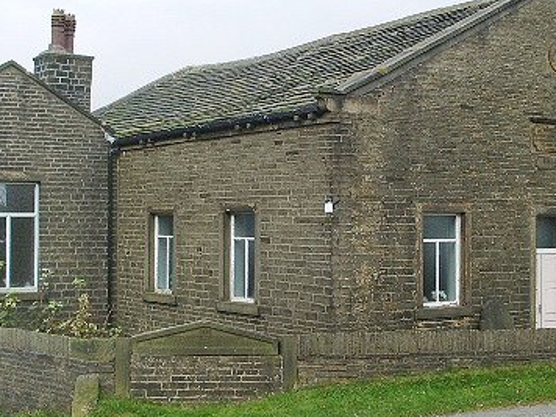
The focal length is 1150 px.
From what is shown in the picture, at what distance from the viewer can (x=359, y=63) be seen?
2008cm

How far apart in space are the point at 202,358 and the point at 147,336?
0.87 metres

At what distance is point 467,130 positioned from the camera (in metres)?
19.8

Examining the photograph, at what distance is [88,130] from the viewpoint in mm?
24513

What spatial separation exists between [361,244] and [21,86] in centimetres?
887

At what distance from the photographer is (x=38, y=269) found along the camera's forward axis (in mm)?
23853

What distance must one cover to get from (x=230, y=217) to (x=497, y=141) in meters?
5.06

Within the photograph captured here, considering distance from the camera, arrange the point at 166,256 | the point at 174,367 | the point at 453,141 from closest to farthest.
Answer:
the point at 174,367
the point at 453,141
the point at 166,256

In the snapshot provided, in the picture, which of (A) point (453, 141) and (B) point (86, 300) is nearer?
(A) point (453, 141)

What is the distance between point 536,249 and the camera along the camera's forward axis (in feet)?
68.6

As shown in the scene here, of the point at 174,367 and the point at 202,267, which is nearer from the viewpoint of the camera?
the point at 174,367

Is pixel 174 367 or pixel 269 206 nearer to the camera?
pixel 174 367

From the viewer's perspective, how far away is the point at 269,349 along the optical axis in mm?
16973

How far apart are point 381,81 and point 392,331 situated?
4064 mm

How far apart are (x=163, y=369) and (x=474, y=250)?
6.25 metres

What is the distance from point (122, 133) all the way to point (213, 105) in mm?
2411

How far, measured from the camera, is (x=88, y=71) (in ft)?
84.5

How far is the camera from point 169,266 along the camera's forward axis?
23386 mm

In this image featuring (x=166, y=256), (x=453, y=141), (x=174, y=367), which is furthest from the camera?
(x=166, y=256)

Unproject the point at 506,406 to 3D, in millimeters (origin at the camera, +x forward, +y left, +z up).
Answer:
(16483, -3286, -2848)

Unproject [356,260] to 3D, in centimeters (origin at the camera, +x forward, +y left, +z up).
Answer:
(1852, -127, -83)

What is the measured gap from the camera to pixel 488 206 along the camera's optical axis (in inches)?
788

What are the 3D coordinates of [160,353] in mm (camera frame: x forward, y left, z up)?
(16427, 1682, -2072)
